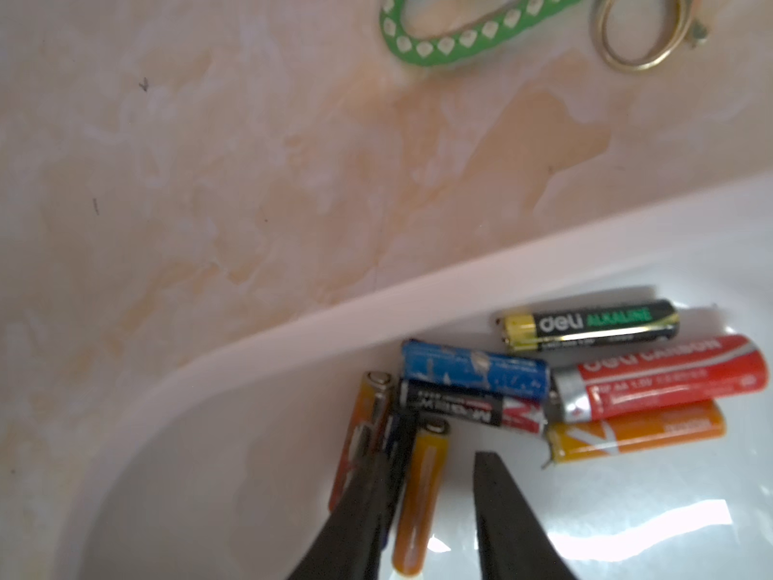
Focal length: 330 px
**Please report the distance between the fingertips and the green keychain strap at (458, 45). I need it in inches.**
around 4.6 in

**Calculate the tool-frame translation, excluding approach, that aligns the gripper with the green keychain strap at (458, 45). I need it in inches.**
right by 0.3 in / up by 4.1 in

